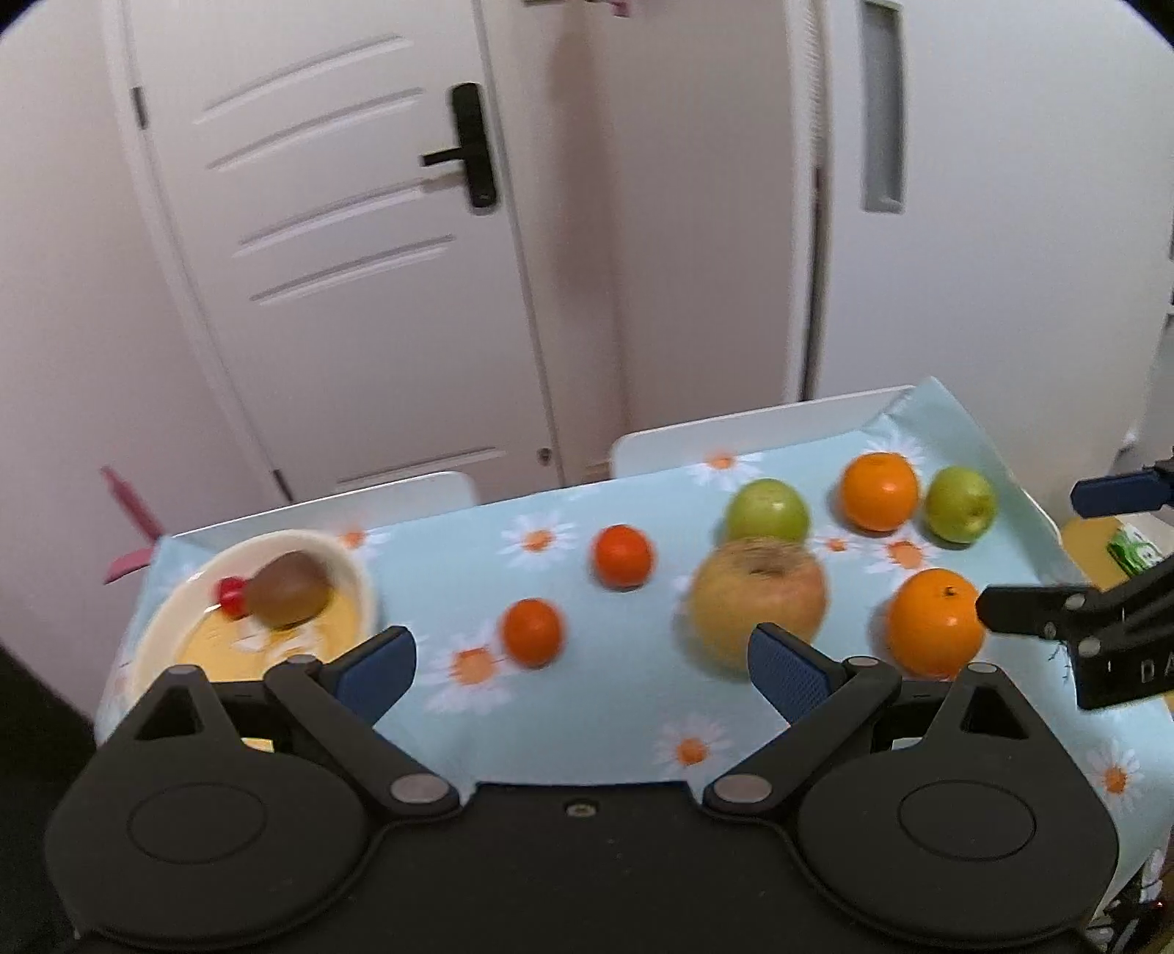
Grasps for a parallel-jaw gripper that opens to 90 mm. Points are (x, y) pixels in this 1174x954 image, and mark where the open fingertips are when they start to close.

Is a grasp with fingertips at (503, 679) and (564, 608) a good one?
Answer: Yes

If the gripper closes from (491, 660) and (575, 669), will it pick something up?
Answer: No

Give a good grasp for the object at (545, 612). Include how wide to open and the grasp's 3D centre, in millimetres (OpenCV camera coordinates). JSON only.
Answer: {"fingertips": [[489, 657], [583, 627]], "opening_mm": 57, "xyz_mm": [-26, 77, 307]}

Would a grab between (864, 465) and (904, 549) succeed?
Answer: Yes

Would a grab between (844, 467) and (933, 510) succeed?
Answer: No

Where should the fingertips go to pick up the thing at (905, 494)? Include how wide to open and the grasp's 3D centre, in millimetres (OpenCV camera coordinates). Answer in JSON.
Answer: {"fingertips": [[831, 479], [919, 530]], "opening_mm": 76, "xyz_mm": [204, -3, 344]}

